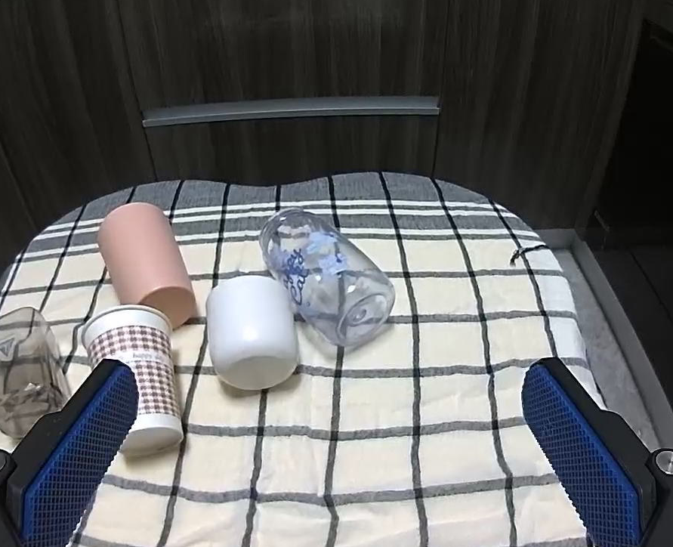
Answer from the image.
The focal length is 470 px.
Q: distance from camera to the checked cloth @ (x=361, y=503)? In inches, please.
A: Maybe 11.1 in.
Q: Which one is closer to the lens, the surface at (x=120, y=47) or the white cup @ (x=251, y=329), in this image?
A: The white cup @ (x=251, y=329).
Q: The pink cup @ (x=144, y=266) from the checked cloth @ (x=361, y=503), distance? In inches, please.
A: About 9.8 in apart.
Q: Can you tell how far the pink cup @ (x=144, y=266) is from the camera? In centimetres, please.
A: I'd estimate 36.2 cm.
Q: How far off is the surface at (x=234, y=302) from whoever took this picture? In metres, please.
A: Depth: 0.329 m.
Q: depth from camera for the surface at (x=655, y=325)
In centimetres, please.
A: I'd say 76.6 cm.
